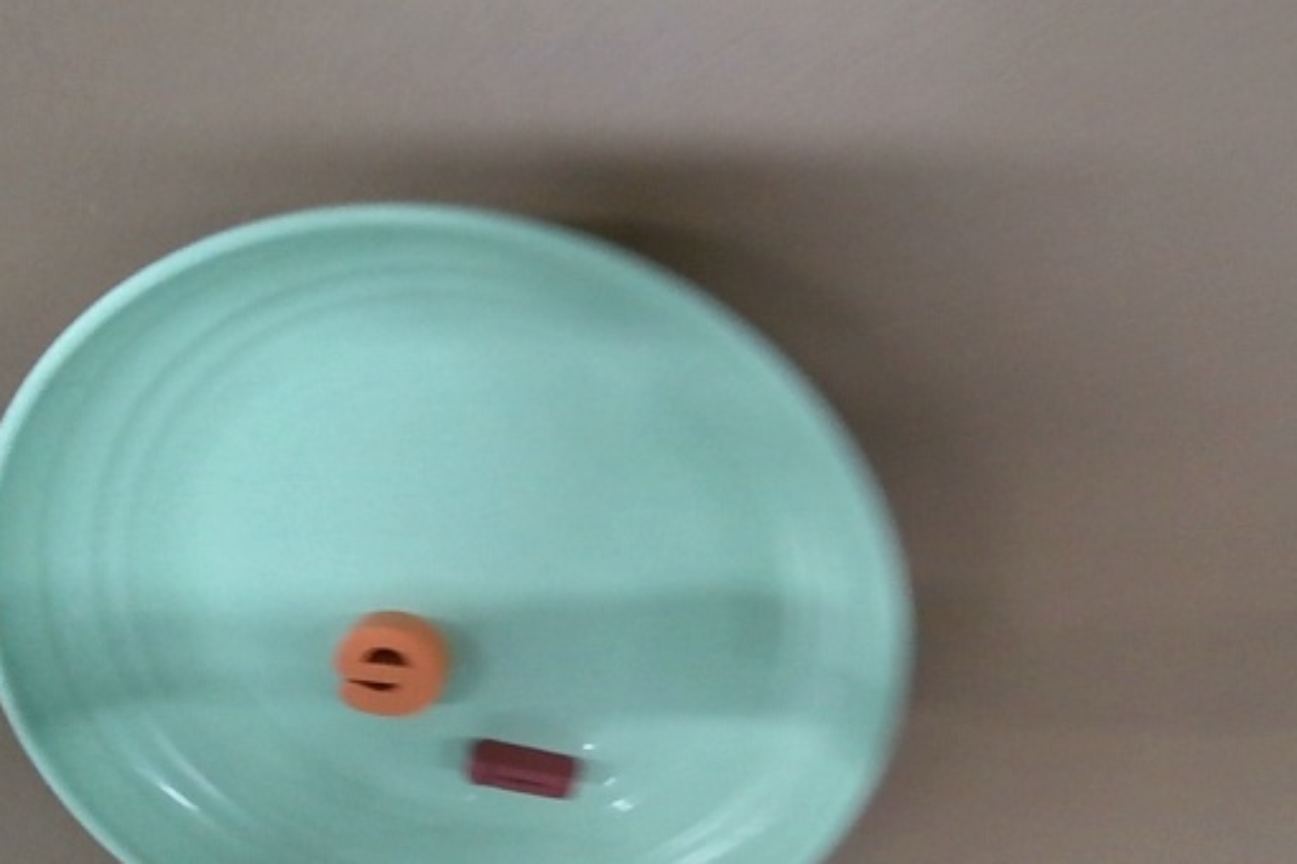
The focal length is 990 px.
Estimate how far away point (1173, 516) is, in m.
0.229
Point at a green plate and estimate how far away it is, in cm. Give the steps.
Location: (182, 393)
Endpoints: (3, 422), (880, 773)
Size in pixels = √((880 − 3)² + (773 − 422)²) = 945 px
Actual size ≈ 19.5 cm
Distance = focal length × actual size / size in pixels = 990 × 19.5 / 945 = 20.4 cm
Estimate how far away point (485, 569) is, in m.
0.229
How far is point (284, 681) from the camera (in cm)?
24.1
